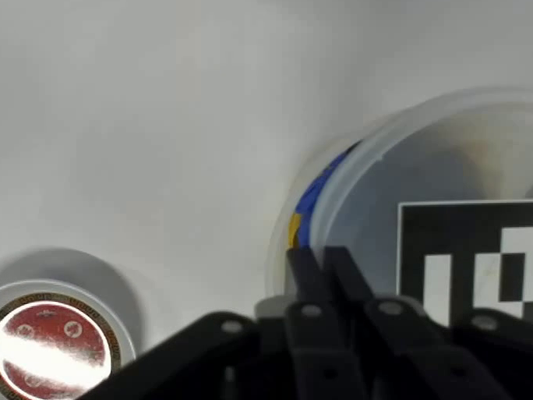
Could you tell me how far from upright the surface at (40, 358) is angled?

Around 89 degrees.

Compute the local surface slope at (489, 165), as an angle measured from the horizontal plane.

Around 6 degrees.

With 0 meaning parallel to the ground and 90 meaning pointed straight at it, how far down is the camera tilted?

Around 76 degrees.

